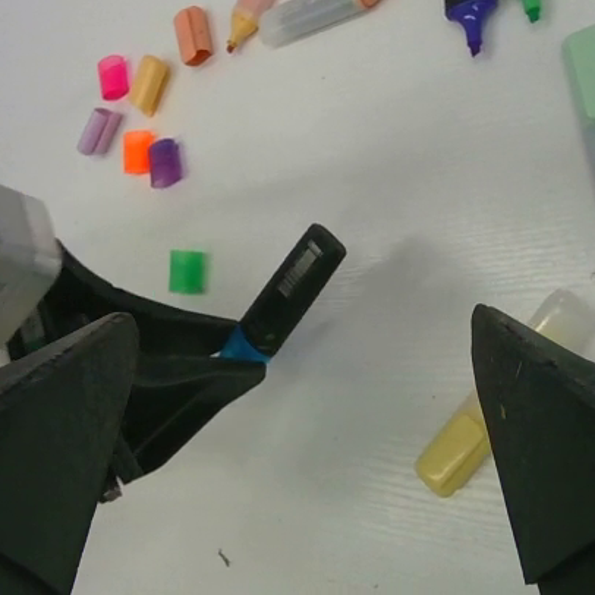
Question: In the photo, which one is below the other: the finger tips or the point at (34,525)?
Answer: the point at (34,525)

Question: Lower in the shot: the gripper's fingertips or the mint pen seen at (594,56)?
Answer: the gripper's fingertips

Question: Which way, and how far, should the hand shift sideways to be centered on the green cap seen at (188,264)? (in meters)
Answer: 0.087m to the left

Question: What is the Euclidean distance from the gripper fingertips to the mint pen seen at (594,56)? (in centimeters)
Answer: 19.5cm

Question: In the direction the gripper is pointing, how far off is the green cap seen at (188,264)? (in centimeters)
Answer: 16.9cm

